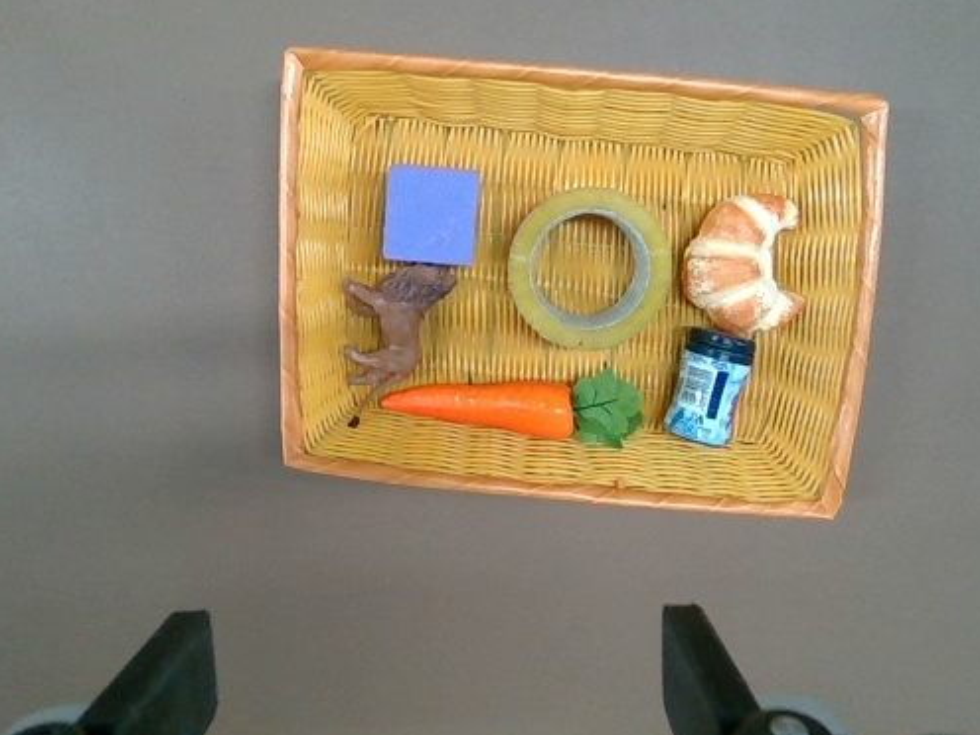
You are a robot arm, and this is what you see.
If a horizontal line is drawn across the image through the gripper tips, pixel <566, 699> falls below it.
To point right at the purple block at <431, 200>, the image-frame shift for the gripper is up.
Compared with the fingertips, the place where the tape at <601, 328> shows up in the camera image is higher.
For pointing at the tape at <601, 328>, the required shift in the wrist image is up.
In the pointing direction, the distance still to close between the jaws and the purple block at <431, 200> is 0.36 meters.
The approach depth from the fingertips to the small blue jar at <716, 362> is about 0.37 meters.
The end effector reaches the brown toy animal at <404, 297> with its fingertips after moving 0.05 meters to the left, 0.05 meters up and 0.39 meters forward.
